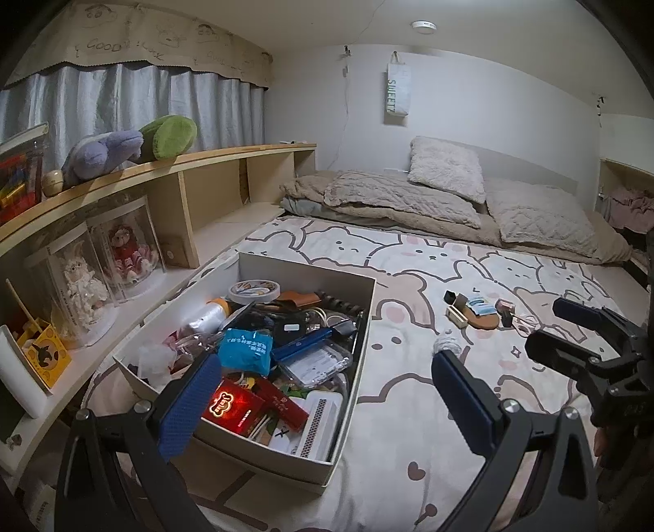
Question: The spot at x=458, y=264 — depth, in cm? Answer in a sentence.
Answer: The camera is separated from the spot at x=458, y=264 by 71.2 cm.

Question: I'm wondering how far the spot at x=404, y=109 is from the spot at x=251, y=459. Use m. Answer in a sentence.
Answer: The real-world distance between the spot at x=251, y=459 and the spot at x=404, y=109 is approximately 1.393 m.

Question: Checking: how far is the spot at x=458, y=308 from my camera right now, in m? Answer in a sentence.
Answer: Relative to the camera, the spot at x=458, y=308 sits at a depth of 0.499 m.

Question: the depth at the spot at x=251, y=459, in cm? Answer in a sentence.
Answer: The estimated depth of the spot at x=251, y=459 from the camera is 19.0 cm.

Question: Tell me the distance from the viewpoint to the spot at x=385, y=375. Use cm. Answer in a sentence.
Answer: The z-distance from the camera to the spot at x=385, y=375 is 36.9 cm.

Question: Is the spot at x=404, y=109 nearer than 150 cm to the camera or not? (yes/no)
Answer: Yes

